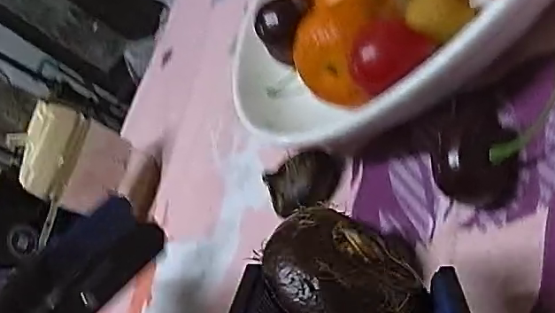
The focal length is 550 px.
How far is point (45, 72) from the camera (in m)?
2.112
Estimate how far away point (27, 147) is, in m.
0.425
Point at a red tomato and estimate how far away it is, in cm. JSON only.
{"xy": [390, 50], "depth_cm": 18.3}
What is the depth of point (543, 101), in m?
0.170
